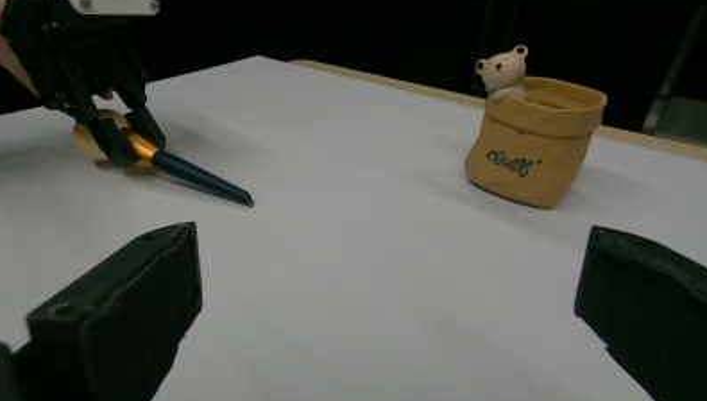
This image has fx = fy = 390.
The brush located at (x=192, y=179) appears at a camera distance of 30.9cm.
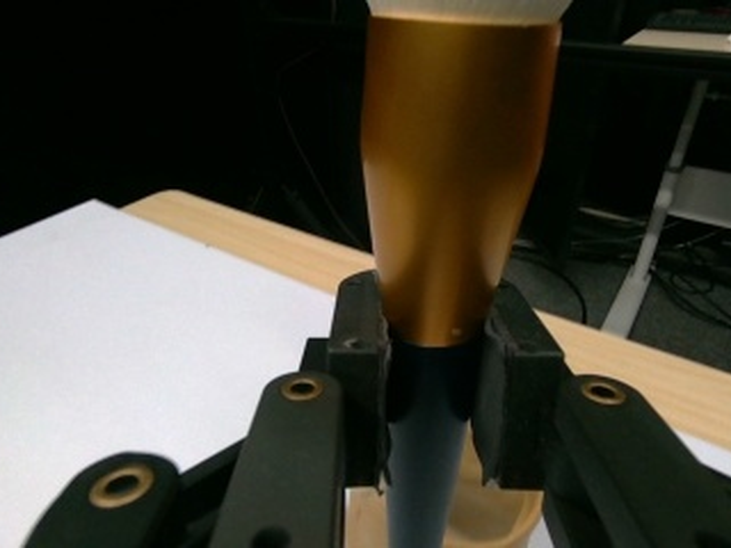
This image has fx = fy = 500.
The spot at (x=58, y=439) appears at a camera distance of 30.7cm.
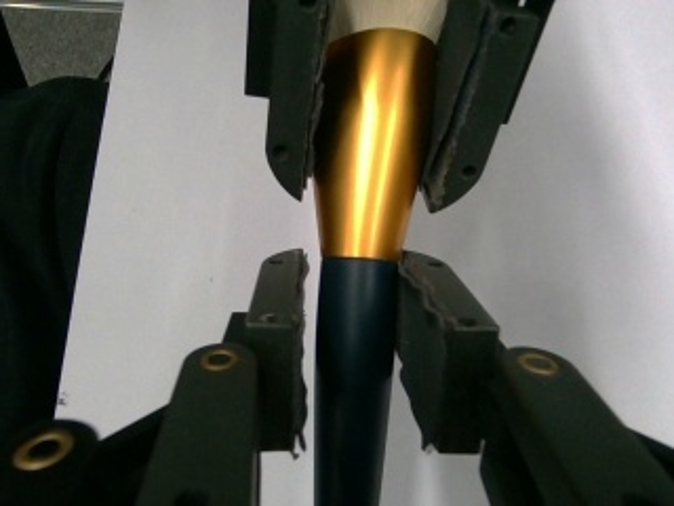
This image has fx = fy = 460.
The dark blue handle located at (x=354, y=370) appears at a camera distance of 7.9cm.
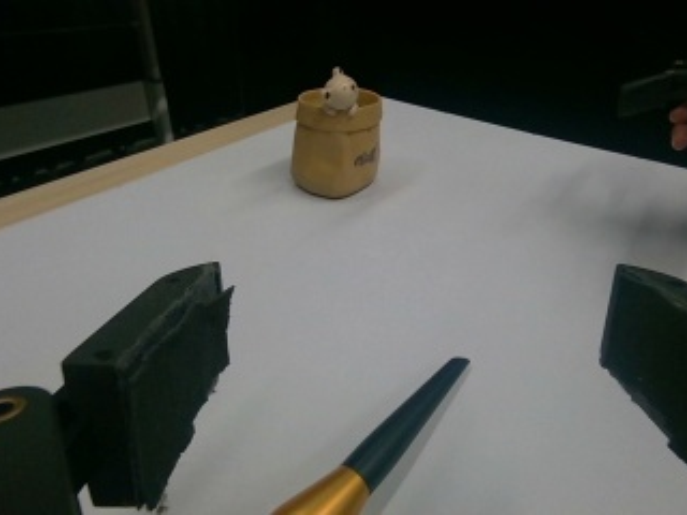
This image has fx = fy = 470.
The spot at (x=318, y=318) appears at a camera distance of 28.8cm.
